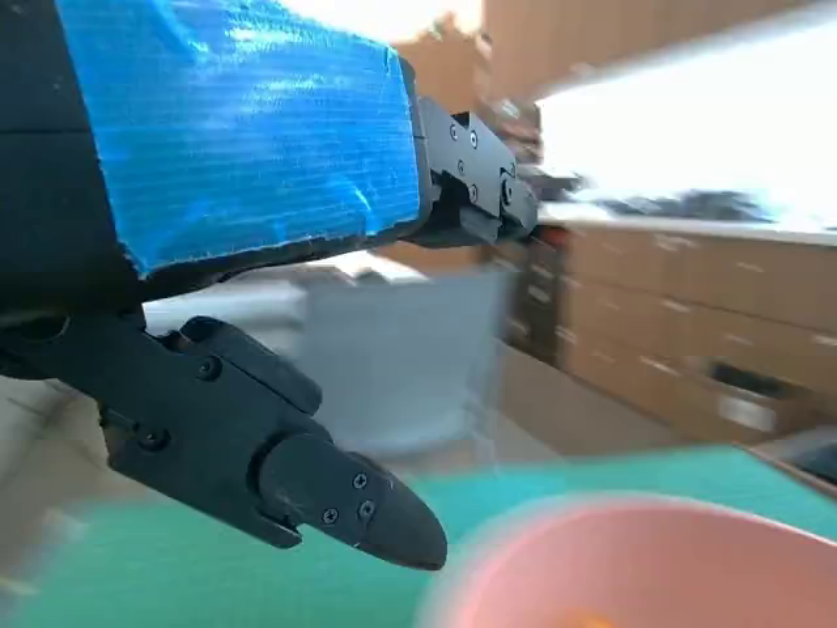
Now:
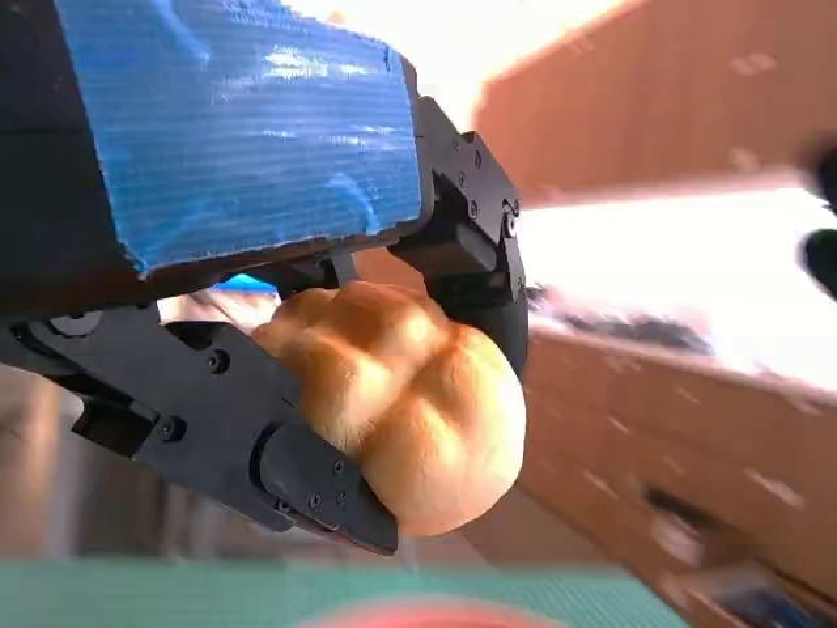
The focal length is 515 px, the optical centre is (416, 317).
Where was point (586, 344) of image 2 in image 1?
[632, 227]
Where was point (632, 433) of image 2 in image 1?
[691, 312]
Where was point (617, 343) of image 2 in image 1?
[666, 221]
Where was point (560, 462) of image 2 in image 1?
[617, 350]
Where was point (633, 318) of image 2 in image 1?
[680, 194]
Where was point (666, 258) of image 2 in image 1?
[713, 122]
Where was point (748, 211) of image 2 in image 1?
[809, 50]
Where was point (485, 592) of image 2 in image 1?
[602, 480]
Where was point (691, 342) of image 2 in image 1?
[746, 209]
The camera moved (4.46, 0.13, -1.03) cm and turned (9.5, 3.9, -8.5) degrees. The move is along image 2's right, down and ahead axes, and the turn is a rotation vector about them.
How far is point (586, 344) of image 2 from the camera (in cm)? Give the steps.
Match in image 1: (632, 227)
Lens distortion: small
Without the rotation = (632, 227) rotated by (-9.5, -3.9, 8.5) degrees = (594, 343)
Shift in x = 594 − 586 = 8 px, too small to triangulate
Depth ≈ 243.0 cm
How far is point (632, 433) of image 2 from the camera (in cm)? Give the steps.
Match in image 1: (691, 312)
Lens distortion: small
Without the rotation = (691, 312) rotated by (-9.5, -3.9, 8.5) degrees = (644, 434)
Shift in x = 644 − 632 = 12 px
Pixels from centre = 644 − 416 = 228 px
Depth = (focal length × move right − pixels from centre × move ahead) ÷ shift = (515 × 4.46 − 228 × (-1.03)) ÷ 12 = (2296.9 − (-234.84)) ÷ 12 = 2531.74 ÷ 12 = 211.0 cm
